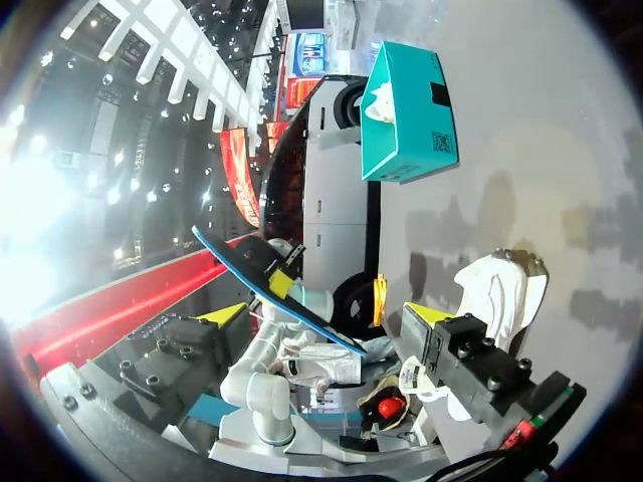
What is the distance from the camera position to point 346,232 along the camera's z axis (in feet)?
8.972

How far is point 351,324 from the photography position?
9.266 ft

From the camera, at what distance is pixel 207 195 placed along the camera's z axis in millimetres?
5948

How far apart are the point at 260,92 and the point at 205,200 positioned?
4157mm

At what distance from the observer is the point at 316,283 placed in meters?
2.799

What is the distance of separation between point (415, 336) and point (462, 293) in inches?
13.60

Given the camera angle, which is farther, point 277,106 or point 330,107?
point 277,106

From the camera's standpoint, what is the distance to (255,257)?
0.328m

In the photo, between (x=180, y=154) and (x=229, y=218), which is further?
(x=229, y=218)

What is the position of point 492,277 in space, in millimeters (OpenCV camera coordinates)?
(178, 50, 172)

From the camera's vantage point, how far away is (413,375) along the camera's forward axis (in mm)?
218

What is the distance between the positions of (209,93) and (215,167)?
2.516 m

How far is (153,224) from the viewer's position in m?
4.141

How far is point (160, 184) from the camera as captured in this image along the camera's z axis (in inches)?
165.93

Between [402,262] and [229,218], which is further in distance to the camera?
[229,218]

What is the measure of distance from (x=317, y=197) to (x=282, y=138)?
907 millimetres

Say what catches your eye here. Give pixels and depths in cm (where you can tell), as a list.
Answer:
- shoe (499, 291): 16.4 cm
- insole (257, 274)

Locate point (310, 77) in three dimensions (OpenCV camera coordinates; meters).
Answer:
(-0.502, -5.056, 5.697)
